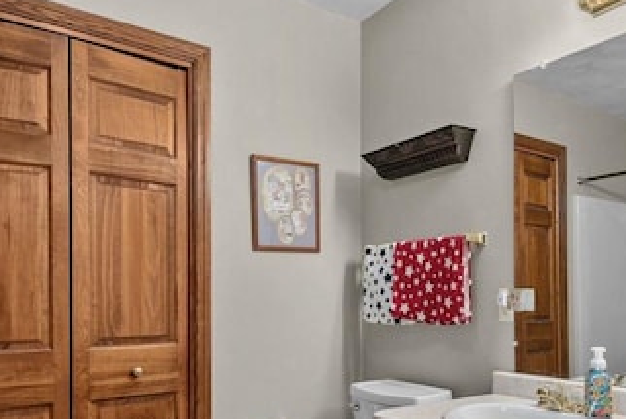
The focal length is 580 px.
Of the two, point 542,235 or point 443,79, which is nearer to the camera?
point 542,235

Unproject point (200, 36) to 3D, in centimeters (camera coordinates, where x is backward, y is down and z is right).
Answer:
(-254, -67, -42)

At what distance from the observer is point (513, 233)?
1999 mm

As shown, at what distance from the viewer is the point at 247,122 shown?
102 inches

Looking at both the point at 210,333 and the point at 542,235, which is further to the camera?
the point at 210,333

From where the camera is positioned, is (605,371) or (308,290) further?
(308,290)

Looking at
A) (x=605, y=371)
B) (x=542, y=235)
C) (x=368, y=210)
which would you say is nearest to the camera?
(x=605, y=371)

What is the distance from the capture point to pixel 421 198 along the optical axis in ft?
8.01

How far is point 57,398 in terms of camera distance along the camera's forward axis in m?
2.10

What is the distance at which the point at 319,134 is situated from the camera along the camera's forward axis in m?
2.76

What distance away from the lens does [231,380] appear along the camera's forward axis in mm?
2400

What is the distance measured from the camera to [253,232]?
2.53m

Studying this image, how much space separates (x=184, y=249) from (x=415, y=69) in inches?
47.8

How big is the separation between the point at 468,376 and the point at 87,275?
144 cm

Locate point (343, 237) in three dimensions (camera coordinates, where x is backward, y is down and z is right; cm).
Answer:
(-276, 14, 15)

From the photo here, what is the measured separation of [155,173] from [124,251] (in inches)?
12.6

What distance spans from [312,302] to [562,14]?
1521 mm

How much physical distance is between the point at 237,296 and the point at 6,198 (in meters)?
0.85

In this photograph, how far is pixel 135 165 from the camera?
2343mm

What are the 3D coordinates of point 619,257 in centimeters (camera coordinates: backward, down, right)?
(-165, 14, 93)

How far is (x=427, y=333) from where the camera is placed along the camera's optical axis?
91.9 inches

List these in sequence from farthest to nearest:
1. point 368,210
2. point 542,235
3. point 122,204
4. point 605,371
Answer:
1. point 368,210
2. point 122,204
3. point 542,235
4. point 605,371

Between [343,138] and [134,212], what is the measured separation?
1008 millimetres
